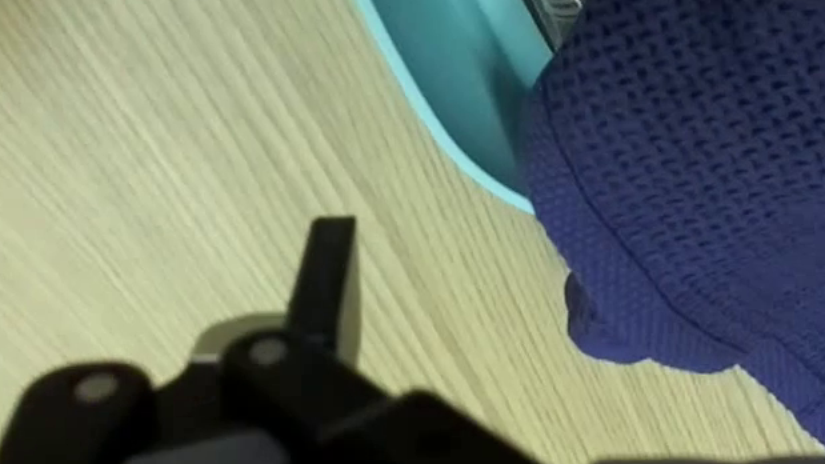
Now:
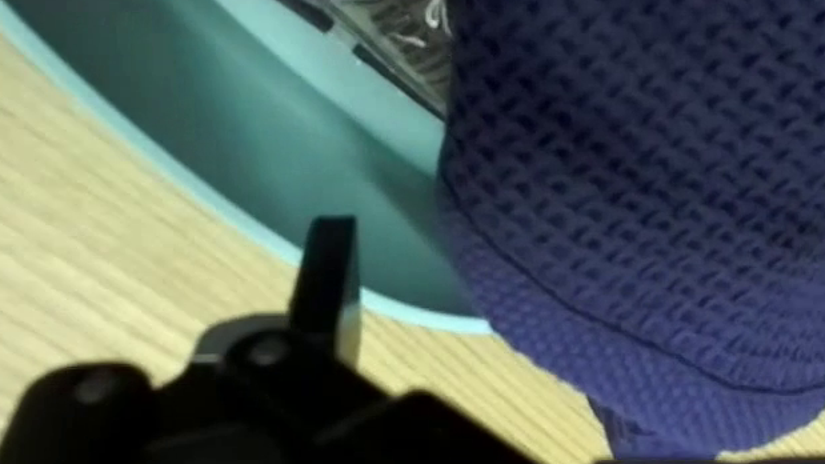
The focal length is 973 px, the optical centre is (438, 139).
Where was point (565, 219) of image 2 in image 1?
[613, 140]
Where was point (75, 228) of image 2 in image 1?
[261, 17]
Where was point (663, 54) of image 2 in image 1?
[723, 56]
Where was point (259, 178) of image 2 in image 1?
[412, 33]
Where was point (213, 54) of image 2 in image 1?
out of view
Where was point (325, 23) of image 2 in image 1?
out of view
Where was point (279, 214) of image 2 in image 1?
[416, 63]
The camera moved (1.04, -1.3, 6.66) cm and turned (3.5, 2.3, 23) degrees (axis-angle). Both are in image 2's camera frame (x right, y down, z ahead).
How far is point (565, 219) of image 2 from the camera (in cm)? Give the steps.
Same point in image 1: (613, 140)
Lens distortion: small
Corrected for the turn = (613, 140) rotated by (-3.5, -2.3, -23) degrees = (572, 137)
Disparity in y = 137 - 219 = -82 px
Pixels from centre = 137 - 139 = -2 px
Depth = (focal length * move down - pixels from centre * move ahead) / disparity = (973 * (-1.3) - (-2) * 6.66) / (-82) = (-1264.9 - (-13.32)) / (-82) = -1251.58 / (-82) = 15.3 cm
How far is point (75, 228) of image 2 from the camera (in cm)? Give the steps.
Same point in image 1: (261, 17)
Lens distortion: small
Corrected for the turn = (261, 17) rotated by (-3.5, -2.3, -23) degrees = (200, 161)
Disparity in x = 200 - 75 = 125 px
Pixels from centre = 200 - 438 = -238 px
Depth = (focal length * move right - pixels from centre * move ahead) / disparity = (973 * 1.04 - (-238) * 6.66) / 125 = (1011.92 - (-1585.08)) / 125 = 2597 / 125 = 20.8 cm
